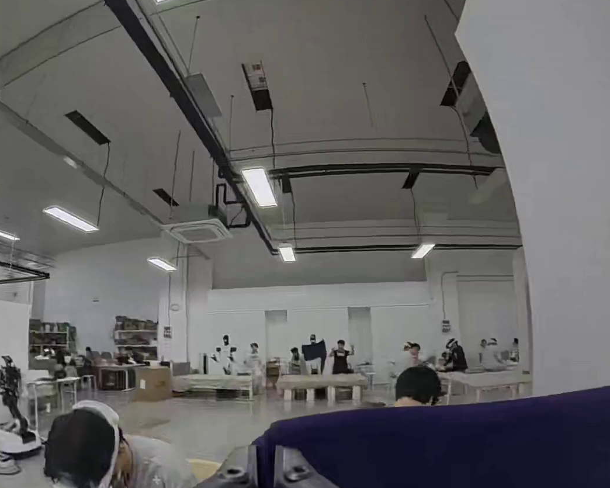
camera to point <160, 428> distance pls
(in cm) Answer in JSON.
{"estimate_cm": 431.0}

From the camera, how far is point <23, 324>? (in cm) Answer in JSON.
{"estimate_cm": 380.1}

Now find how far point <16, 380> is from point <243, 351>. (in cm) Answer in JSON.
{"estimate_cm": 602.8}

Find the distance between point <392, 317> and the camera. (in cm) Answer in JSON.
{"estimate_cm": 853.7}

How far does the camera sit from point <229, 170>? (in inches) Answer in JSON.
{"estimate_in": 171.8}

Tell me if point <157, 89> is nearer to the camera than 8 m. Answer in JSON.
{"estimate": true}

